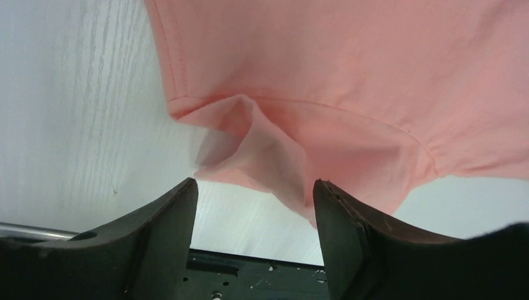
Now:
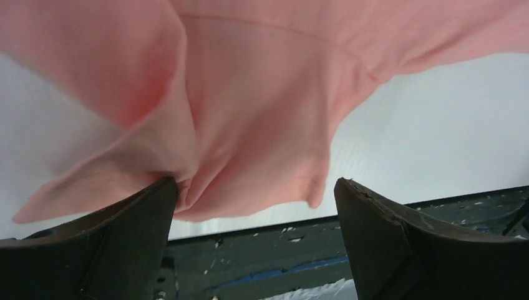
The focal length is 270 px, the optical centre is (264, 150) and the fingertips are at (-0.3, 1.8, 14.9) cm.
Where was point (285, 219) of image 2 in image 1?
[323, 259]
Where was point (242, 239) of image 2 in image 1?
[288, 269]
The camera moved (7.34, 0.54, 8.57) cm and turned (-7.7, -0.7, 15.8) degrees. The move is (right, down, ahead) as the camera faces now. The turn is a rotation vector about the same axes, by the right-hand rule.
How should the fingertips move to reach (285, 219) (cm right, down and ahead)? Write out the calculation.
In image 1: (323, 259)
Lens distortion: small
Without the rotation = (323, 259) rotated by (7.7, 0.7, -15.8) degrees = (346, 200)
Disparity in x = 346 - 285 = 61 px
Pixels from centre = 346 - 264 = 82 px
Depth = (focal length × move right - pixels from centre × move ahead) / disparity = (270 × 7.34 - 82 × 8.57) / 61 = (1981.8 - 702.74) / 61 = 1279.06 / 61 = 21.0 cm
Right of the camera = (x - centre x) × depth / focal length = (285 - 264) × 21.0 / 270 = 1.6 cm
Down from the camera = (y - centre y) × depth / focal length = (219 - 150) × 21.0 / 270 = 5.4 cm
From the fingertips = (right, down, depth) - fingertips = (1.6, 5.4, 21.0) - (-0.3, 1.8, 14.9) = (1.9, 3.6, 6.1) cm
Would the fingertips close on that exact spot? no
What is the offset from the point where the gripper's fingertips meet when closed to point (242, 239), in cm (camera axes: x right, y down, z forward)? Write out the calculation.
In image 1: (288, 269)
Lens distortion: small
Without the rotation = (288, 269) rotated by (7.7, 0.7, -15.8) degrees = (315, 218)
Disparity in x = 315 - 242 = 73 px
Pixels from centre = 315 - 264 = 51 px
Depth = (focal length × move right - pixels from centre × move ahead) / disparity = (270 × 7.34 - 51 × 8.57) / 73 = (1981.8 - 437.07) / 73 = 1544.73 / 73 = 21.2 cm
Right of the camera = (x - centre x) × depth / focal length = (242 - 264) × 21.2 / 270 = -1.7 cm
Down from the camera = (y - centre y) × depth / focal length = (239 - 150) × 21.2 / 270 = 7.0 cm
From the fingertips = (right, down, depth) - fingertips = (-1.7, 7.0, 21.2) - (-0.3, 1.8, 14.9) = (-1.4, 5.2, 6.3) cm
Would the fingertips close on that exact spot? no
